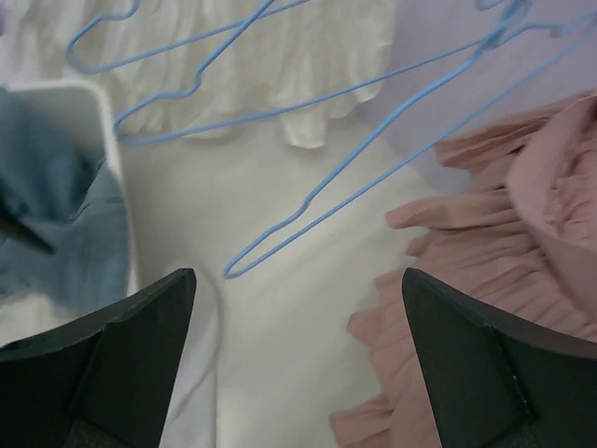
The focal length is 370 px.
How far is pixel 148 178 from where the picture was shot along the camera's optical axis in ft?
1.964

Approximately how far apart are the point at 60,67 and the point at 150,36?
0.428ft

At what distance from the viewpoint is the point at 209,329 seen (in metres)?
0.519

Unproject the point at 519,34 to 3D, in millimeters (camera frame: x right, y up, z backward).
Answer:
(258, 231, -430)

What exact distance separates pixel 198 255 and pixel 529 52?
1.697 feet

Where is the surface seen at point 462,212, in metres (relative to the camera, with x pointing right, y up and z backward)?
(0.150, 0.015, -0.340)

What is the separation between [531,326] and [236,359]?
0.477 meters

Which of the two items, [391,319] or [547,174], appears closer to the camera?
[547,174]

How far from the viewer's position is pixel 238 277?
558 millimetres

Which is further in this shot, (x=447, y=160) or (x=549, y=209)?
(x=447, y=160)

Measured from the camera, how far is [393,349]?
0.345 meters

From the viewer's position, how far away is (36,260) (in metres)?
0.325

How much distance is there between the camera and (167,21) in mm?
405

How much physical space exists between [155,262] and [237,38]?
1.092ft

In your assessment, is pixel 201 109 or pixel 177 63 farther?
pixel 201 109

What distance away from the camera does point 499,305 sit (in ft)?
0.845

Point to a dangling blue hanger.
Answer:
(308, 205)

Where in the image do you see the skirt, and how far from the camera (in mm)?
(522, 215), 248 mm

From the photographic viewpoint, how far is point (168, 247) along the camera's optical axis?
559 millimetres
